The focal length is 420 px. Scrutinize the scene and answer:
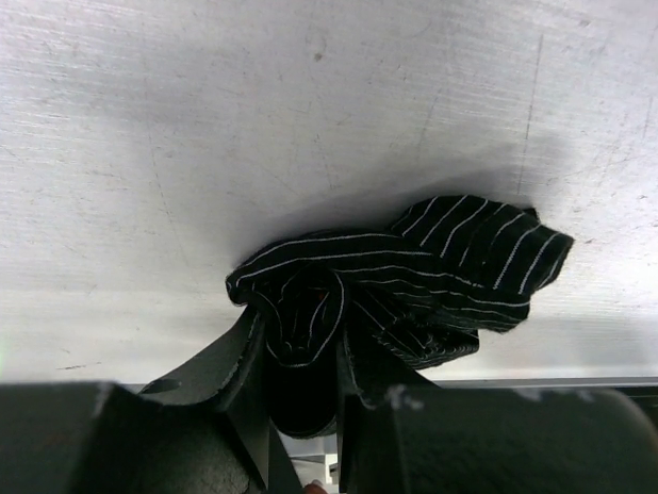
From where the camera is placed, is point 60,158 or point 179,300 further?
point 179,300

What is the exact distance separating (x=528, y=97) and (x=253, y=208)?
0.229 feet

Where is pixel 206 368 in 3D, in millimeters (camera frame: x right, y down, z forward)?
(-24, 24, 82)

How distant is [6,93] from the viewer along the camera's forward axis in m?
0.076

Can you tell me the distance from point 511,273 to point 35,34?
111 millimetres

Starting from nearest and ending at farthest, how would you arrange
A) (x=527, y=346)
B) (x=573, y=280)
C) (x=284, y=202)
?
(x=284, y=202) → (x=573, y=280) → (x=527, y=346)

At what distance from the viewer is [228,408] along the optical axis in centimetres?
7.2

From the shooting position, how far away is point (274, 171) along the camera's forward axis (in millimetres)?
101

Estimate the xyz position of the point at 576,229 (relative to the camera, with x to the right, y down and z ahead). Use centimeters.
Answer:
(8.1, -0.6, 13.7)

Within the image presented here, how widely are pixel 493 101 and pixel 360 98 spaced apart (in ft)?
0.093

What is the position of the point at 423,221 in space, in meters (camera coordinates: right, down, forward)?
(0.025, -0.007, 0.114)

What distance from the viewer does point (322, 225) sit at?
0.122 meters

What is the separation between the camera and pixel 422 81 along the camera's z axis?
8.2 centimetres

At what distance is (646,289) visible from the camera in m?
0.188

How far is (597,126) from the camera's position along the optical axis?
0.097m

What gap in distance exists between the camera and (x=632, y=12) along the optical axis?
7.3 centimetres

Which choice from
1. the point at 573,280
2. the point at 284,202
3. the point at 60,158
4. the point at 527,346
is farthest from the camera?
the point at 527,346

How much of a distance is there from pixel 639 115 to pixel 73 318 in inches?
7.69

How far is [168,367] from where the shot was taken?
234 millimetres

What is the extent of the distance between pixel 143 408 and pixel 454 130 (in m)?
0.082

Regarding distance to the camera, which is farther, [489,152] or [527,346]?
[527,346]

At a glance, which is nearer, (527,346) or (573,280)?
(573,280)

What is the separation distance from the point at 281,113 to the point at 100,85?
0.034 meters
